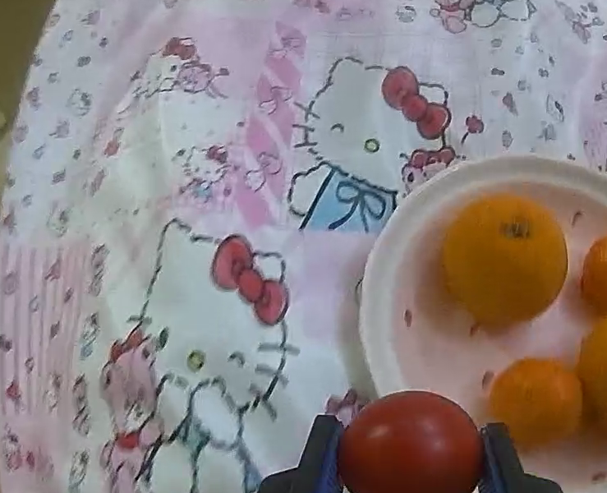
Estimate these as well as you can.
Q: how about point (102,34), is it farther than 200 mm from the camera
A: yes
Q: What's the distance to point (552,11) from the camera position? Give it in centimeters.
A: 33.6 cm
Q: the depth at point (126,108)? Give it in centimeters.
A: 30.9 cm
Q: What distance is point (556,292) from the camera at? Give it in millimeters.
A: 215 mm
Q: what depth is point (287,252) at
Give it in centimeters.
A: 25.7 cm
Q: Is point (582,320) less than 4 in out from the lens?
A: no
